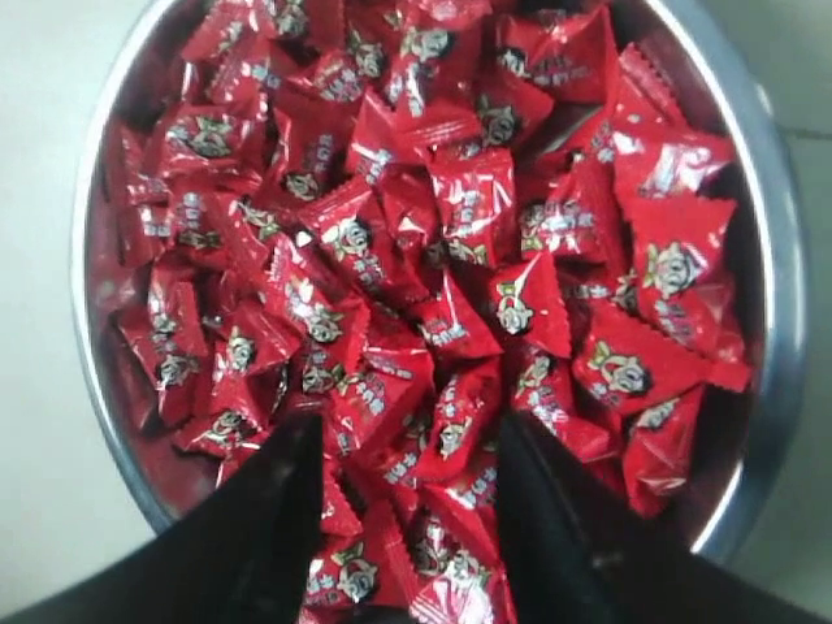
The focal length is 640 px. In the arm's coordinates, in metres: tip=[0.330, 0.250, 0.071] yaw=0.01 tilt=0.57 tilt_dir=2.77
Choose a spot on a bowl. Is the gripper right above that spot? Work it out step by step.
Bowl: pixel (744, 432)
Spot straight below the gripper: (538, 367)
Error right in the picture ≈ 0.053 m
Error up in the picture ≈ -0.001 m
Picture right, in the arm's axes = (cos(yaw), sin(yaw)) = (cos(0.01), sin(0.01)) = (1.000, 0.010)
Picture up, in the arm's axes = (-sin(yaw), cos(yaw)) = (-0.010, 1.000)
Move = error right × picture right + error up × picture up = 0.053 × (1.000, 0.010) + (-0.001) × (-0.010, 1.000) = (0.053, 0.000) m
Goal = tip + move = (0.330, 0.250) + (0.053, 0.000) = (0.383, 0.250) m
Distance to move = √(0.053² + 0.000²) = 0.053 m
Lined up (within 0.02 m)? 0.053 ≥ 0.02, so no
